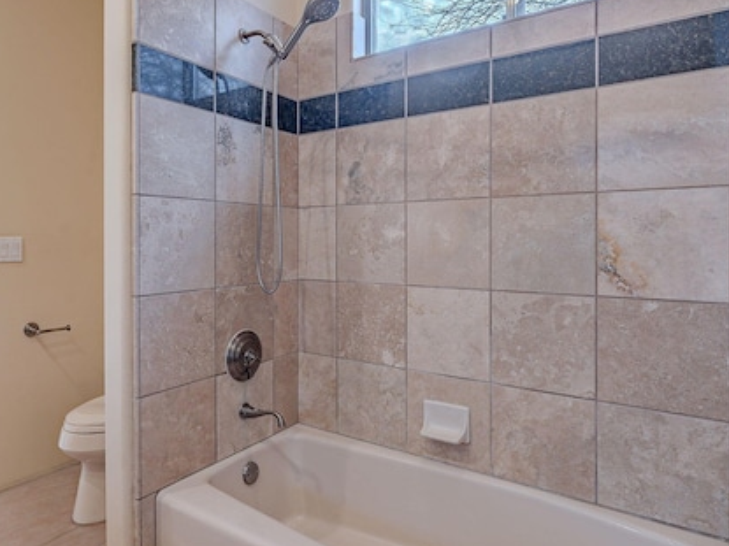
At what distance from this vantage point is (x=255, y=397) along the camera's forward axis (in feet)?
5.58

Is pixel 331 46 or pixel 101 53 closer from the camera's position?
pixel 331 46

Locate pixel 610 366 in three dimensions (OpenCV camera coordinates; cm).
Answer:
(68, 26, 139)

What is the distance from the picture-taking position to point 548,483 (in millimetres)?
1502

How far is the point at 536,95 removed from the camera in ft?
4.68

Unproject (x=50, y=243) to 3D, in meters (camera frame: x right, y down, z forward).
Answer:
(-1.56, -0.15, 2.10)

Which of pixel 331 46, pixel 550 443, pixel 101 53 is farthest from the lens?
pixel 101 53

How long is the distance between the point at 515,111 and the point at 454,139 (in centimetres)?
20

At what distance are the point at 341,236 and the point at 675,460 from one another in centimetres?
120

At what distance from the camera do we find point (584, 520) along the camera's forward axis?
1422 mm

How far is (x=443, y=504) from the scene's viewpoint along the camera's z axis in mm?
1614

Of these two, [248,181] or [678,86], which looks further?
[248,181]

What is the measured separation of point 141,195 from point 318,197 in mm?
745

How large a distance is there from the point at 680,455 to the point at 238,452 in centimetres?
132

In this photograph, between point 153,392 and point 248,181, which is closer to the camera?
point 153,392

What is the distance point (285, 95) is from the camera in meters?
1.78

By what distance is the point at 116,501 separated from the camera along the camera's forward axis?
4.29 ft

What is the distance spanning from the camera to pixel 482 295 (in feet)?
5.08

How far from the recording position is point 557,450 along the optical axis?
1.48 metres

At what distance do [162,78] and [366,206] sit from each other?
830 mm

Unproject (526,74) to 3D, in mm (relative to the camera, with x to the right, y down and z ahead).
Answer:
(492, -622, 1439)

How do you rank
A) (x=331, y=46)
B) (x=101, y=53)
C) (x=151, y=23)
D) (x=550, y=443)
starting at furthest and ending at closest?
(x=101, y=53) → (x=331, y=46) → (x=550, y=443) → (x=151, y=23)

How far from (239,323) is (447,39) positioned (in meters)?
1.23
